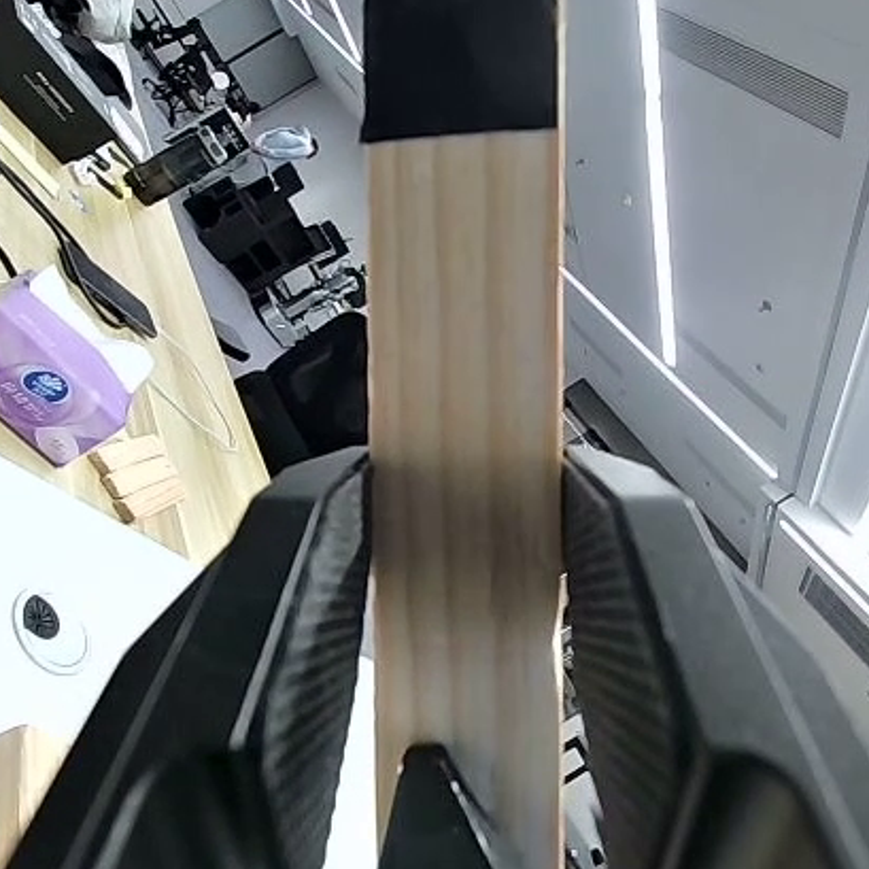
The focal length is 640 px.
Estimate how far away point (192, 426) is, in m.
0.858
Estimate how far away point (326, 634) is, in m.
0.068
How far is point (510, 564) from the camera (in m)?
0.092
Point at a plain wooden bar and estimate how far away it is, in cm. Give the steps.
Position in the image: (466, 228)
Edges: (464, 137), (466, 778)
Apparent size = √((466 - 464)² + (778 - 137)²) = 641 px
True size ≈ 9.3 cm
Depth = focal length × true size / apparent size = 640 × 9.3 / 641 = 9.3 cm
